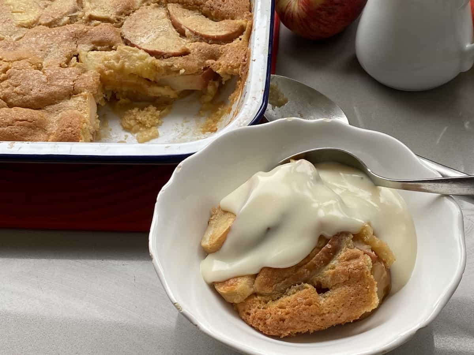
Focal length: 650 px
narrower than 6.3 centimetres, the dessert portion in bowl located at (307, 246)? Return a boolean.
false
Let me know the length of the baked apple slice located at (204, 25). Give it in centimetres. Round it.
5
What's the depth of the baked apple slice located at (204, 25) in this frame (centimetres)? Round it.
43
